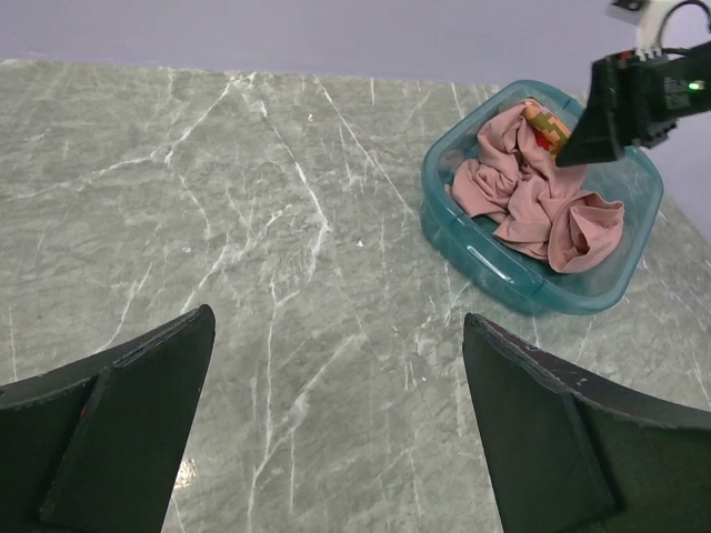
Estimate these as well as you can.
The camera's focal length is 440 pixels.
> Between the pink fabric @ <561, 224> and the translucent teal plastic bin @ <514, 278>, which sits closer to the tool tip?
[1] the translucent teal plastic bin [2] the pink fabric
1
